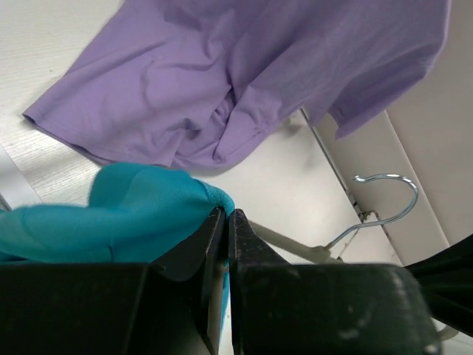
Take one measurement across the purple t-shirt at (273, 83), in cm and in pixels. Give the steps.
Real size ≈ 52.3 cm
Edge pixels: (55, 83), (413, 83)
Apparent size = 413 - 55 = 358 px
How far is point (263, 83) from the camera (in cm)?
52.1
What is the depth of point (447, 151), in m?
0.575
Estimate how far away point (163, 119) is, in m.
0.419
